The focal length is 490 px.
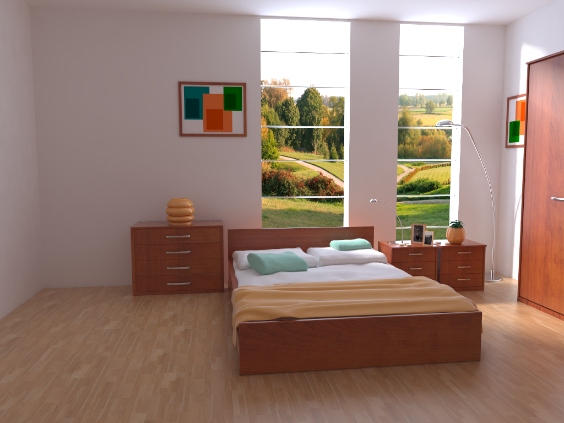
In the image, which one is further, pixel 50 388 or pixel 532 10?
pixel 532 10

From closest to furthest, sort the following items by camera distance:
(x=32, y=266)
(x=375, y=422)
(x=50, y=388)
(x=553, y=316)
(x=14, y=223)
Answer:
(x=375, y=422) → (x=50, y=388) → (x=553, y=316) → (x=14, y=223) → (x=32, y=266)

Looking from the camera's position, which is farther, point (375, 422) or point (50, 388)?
point (50, 388)

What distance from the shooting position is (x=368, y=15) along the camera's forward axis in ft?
15.4

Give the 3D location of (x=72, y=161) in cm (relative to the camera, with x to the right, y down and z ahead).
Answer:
(-196, -47, 458)

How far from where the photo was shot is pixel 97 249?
4686 millimetres

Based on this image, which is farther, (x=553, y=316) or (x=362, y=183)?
(x=362, y=183)

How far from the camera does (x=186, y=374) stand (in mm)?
2716

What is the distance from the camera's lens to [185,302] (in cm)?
417

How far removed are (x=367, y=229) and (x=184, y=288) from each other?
1.83 meters

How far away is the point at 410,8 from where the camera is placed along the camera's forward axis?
4.49 m

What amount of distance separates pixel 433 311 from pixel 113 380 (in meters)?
1.84

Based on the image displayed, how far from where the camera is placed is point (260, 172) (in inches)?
190

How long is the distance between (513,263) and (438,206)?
6.79 feet

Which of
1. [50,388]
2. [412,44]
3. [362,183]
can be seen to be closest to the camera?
[50,388]

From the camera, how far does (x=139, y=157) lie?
4.66 m

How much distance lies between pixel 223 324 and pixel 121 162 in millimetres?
2000

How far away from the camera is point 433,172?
273 inches

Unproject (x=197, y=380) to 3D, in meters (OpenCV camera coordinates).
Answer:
(-0.46, 0.91, 2.65)

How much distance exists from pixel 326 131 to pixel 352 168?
2147mm

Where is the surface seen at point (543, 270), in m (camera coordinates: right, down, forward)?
(2.06, 0.46, 3.85)

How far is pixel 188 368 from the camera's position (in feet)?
9.20

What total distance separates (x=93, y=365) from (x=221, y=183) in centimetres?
233
